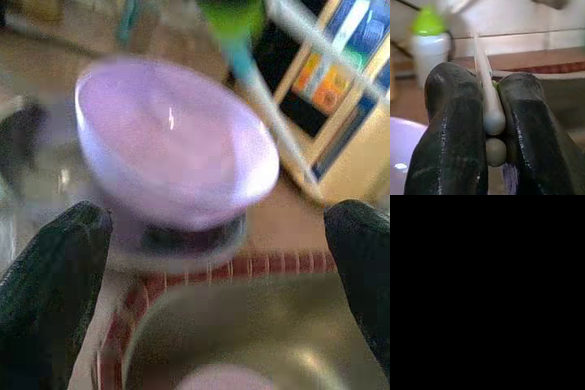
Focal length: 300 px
The distance from the camera to the spot at [560, 7] exceeds that to the thin white stick located at [483, 74] by 34.4 cm.
The distance from the camera to the spot at [484, 8] exceeds that to the spot at [425, 169] by 42.8 cm.
The distance from the camera to the spot at [494, 99] exceeds that to the spot at [572, 156] by 2.3 cm.
The spot at [512, 51] is at a depth of 54.4 cm.
